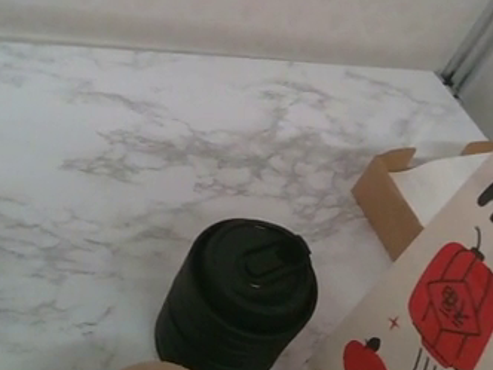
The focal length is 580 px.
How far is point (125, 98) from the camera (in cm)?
58.5
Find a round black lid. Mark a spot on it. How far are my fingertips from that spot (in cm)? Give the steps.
Where the fingertips would meet: at (265, 309), depth ≈ 9.5 cm
Round black lid: at (256, 272), depth ≈ 36.2 cm
Forward = object depth − fingertip depth = 36.2 − 9.5 = 26.7 cm
Right of the fingertips ≈ -0.3 cm
Down from the fingertips ≈ 6.0 cm
Straight-line distance = √(forward² + right² + down²) = √(26.7² + (-0.3)² + 6.0²) = 27.4 cm
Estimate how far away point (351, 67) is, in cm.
79.1
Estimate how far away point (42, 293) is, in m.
0.41
